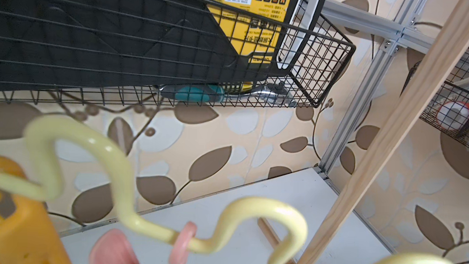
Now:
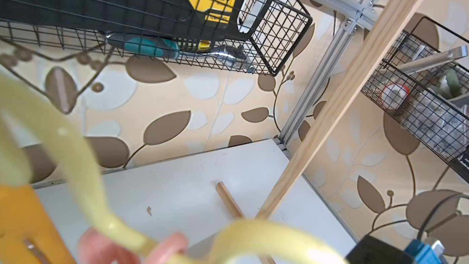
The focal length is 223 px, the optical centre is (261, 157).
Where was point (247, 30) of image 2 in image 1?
[285, 66]
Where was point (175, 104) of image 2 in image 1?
[217, 141]
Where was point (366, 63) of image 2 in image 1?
[426, 85]
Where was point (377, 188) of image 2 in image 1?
[442, 220]
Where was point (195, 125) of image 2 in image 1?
[236, 159]
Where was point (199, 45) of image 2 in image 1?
[242, 86]
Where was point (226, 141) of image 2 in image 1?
[266, 173]
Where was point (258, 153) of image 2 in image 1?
[299, 183]
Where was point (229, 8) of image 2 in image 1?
[272, 48]
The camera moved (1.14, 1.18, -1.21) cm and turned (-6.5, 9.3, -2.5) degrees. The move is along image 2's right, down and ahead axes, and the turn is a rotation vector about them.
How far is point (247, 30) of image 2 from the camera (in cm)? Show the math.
In image 1: (285, 66)
Lens distortion: small, but non-square pixels can throw off triangulation
Depth: about 30.2 cm
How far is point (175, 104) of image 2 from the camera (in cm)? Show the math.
In image 1: (217, 141)
Lens distortion: small
With the camera's turn undone = (217, 141) rotated by (6.5, -9.3, 2.5) degrees = (178, 111)
Parallax in y = 111 - 104 = 7 px, too small to triangulate
Depth: about 47.0 cm
